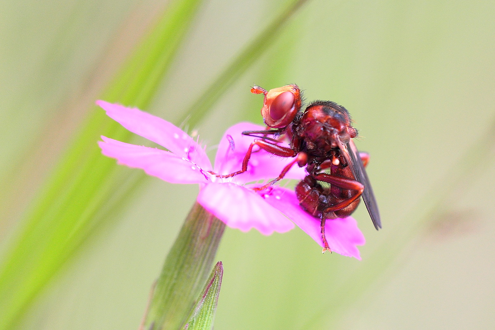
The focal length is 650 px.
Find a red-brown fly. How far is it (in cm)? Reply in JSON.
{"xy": [314, 153], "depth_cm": 3.8}
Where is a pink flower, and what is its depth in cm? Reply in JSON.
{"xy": [231, 188], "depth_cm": 3.1}
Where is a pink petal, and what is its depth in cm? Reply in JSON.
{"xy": [157, 132], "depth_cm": 3.5}
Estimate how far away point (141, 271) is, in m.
0.047
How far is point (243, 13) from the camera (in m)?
0.047
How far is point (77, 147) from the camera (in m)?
0.032
